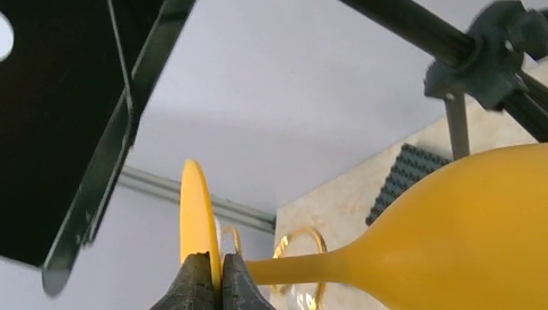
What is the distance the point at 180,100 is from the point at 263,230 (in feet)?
1.295

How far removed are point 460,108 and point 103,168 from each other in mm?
247

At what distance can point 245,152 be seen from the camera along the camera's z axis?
0.815 m

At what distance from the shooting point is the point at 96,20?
200 mm

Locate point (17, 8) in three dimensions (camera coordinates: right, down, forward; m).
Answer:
(-0.105, -0.060, 0.195)

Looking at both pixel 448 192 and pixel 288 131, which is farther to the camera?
pixel 288 131

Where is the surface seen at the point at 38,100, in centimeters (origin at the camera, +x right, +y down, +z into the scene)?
(-10.6, -2.5, 21.3)

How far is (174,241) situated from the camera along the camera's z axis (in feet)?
2.935

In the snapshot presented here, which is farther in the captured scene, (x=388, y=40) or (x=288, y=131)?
(x=288, y=131)

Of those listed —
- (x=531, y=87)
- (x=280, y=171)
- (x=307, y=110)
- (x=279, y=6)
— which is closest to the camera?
(x=531, y=87)

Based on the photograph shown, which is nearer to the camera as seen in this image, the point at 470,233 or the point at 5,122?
the point at 470,233

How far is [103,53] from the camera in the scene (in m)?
0.206

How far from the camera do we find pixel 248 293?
106mm

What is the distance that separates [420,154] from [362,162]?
153 mm

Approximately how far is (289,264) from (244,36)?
477 mm

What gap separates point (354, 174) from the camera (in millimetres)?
814

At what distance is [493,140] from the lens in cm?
60.6

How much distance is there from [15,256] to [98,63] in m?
0.120

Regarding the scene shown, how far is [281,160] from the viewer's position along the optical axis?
0.824 m

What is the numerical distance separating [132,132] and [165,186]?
0.736m

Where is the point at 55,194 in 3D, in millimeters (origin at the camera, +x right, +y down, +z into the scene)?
(-109, 19, 235)

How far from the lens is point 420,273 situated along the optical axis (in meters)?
0.155

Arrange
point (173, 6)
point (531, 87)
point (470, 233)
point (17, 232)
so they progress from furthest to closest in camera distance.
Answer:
point (531, 87), point (17, 232), point (173, 6), point (470, 233)
